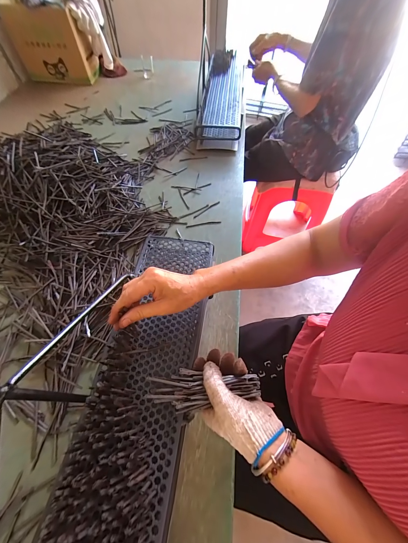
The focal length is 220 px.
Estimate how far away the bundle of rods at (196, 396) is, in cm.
31.0
